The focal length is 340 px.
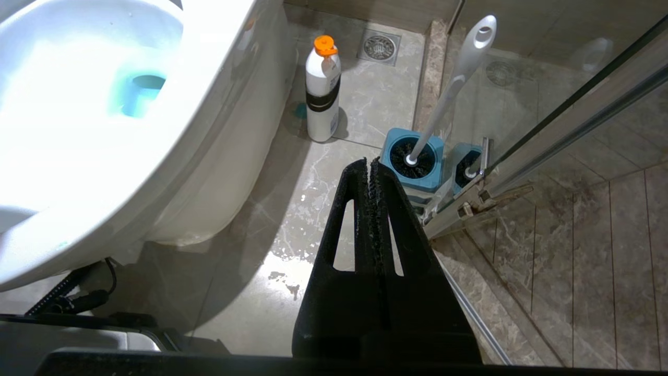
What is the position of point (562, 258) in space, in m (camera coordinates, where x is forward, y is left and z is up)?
(0.644, -0.449, -0.134)

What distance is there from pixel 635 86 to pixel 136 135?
371mm

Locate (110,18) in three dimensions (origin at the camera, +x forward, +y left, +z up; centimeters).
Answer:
(46.2, 30.5, 23.6)

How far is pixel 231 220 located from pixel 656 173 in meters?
0.914

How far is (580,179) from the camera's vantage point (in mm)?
703

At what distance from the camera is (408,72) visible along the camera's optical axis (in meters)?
0.809

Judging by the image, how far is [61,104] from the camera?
468 millimetres

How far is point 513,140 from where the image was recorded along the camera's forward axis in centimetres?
32.7

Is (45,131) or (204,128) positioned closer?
(204,128)

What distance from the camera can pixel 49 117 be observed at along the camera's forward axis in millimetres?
456

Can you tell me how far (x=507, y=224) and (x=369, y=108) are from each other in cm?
38.0

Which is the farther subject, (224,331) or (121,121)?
(224,331)

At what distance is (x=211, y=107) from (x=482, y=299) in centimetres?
54.0

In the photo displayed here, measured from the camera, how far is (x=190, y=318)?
0.600 m

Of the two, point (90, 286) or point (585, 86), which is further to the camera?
point (90, 286)

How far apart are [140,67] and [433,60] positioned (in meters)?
0.596

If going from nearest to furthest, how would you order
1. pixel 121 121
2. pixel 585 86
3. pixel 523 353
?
pixel 585 86
pixel 121 121
pixel 523 353

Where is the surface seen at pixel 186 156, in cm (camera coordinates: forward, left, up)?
(34.3, 14.8, 3.3)

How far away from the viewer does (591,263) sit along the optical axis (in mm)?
648

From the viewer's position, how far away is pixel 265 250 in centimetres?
64.4

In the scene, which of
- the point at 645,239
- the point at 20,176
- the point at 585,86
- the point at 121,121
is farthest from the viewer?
the point at 645,239

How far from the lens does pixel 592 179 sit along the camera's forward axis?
0.694m

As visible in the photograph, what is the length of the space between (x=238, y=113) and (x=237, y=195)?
171 mm
